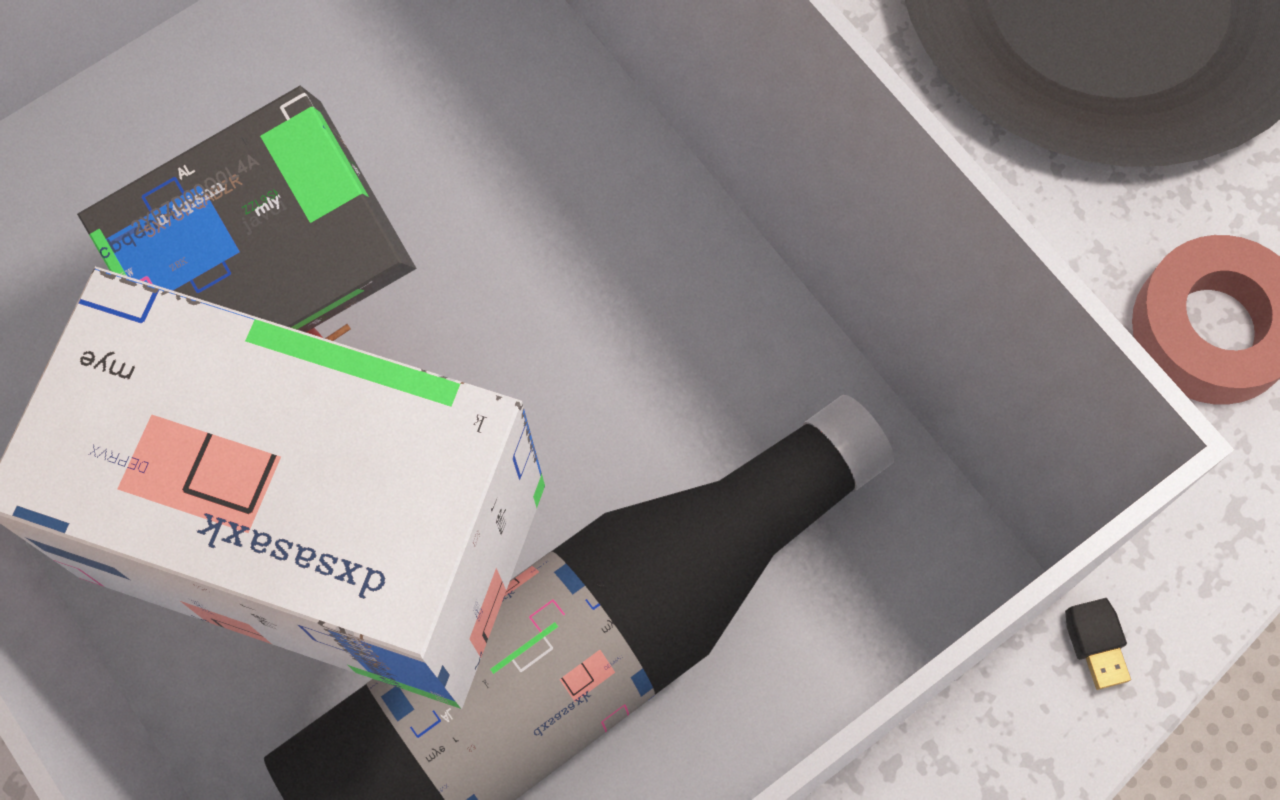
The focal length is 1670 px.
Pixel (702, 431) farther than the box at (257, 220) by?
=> Roughly 10.7 cm.
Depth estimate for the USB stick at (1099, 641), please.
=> Roughly 58.8 cm.
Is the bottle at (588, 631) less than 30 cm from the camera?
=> No.
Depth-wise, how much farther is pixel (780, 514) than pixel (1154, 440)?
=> Roughly 9.7 cm.
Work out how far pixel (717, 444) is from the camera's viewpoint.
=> Roughly 61.7 cm.
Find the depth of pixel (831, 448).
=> Roughly 57.1 cm.
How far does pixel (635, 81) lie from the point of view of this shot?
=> Roughly 66.4 cm.
